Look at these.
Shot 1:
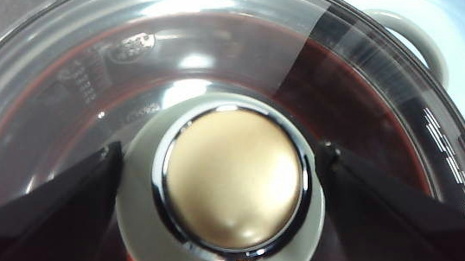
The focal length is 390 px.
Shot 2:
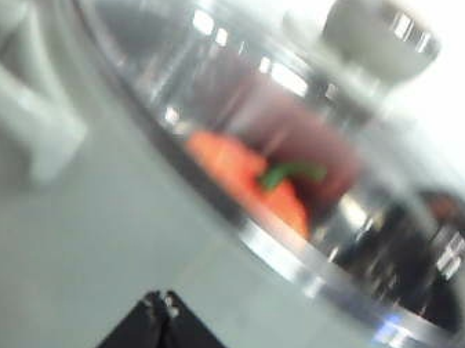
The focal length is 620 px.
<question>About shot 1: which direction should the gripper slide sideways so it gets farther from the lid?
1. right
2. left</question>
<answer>1</answer>
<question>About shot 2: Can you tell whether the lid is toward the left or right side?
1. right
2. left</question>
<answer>1</answer>
